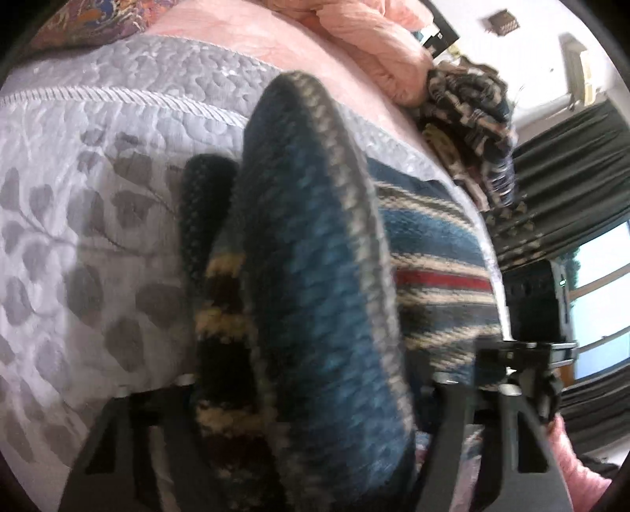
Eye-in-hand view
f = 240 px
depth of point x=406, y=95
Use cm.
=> 45.9
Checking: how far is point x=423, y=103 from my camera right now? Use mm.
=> 506
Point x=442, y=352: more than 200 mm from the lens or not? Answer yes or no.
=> No
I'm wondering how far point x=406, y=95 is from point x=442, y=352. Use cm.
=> 61.3
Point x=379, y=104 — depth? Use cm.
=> 41.4
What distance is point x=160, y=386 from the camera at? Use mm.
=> 81
